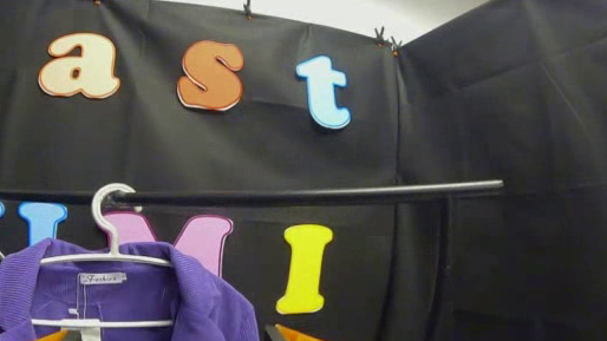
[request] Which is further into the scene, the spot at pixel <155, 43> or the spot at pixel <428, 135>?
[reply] the spot at pixel <428, 135>
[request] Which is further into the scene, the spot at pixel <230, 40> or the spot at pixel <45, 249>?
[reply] the spot at pixel <230, 40>
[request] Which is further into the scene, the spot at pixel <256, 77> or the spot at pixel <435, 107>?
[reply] the spot at pixel <435, 107>
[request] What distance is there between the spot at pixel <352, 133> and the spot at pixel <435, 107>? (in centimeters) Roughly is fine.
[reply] 35 cm
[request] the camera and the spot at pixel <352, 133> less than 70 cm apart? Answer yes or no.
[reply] no
